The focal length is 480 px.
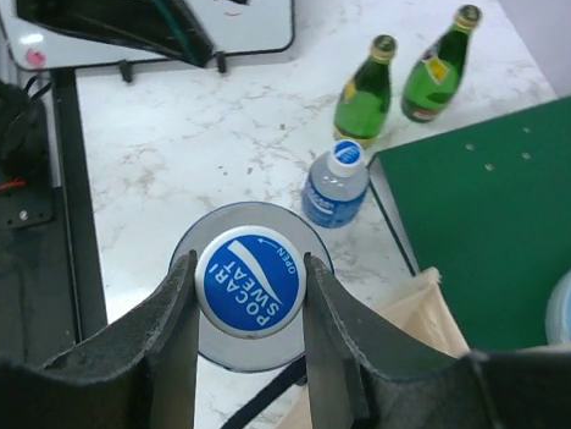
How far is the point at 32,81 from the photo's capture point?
27.09 inches

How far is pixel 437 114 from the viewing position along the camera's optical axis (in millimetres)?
682

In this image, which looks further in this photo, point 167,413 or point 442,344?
point 442,344

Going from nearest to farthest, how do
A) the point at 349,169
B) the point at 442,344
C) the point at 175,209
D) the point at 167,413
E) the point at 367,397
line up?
the point at 367,397 → the point at 167,413 → the point at 442,344 → the point at 349,169 → the point at 175,209

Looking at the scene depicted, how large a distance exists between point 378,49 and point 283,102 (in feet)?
0.71

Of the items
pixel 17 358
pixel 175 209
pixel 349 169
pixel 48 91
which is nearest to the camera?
pixel 349 169

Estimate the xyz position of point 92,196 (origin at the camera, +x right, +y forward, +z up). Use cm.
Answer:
(-26.1, 63.0, 2.5)

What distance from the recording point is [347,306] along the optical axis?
0.337 ft

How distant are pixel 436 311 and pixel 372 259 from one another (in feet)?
0.89

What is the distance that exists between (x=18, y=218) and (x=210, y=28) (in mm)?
371

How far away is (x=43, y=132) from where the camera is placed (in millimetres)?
636

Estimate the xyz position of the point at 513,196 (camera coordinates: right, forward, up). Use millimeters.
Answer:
(281, 602, 23)

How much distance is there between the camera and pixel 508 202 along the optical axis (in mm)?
600

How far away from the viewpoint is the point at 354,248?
625 mm

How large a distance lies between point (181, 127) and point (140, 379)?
2.101 feet

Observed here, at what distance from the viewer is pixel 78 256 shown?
0.60 m

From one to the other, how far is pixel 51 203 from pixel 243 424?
38.9 cm

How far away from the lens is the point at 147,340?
83 mm

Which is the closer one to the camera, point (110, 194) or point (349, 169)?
point (349, 169)

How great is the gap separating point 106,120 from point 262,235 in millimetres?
620

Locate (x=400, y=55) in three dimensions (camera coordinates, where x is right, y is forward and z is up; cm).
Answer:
(18.1, 75.3, 25.0)

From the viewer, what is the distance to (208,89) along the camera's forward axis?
70.6 centimetres

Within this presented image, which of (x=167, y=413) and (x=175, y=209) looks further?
(x=175, y=209)
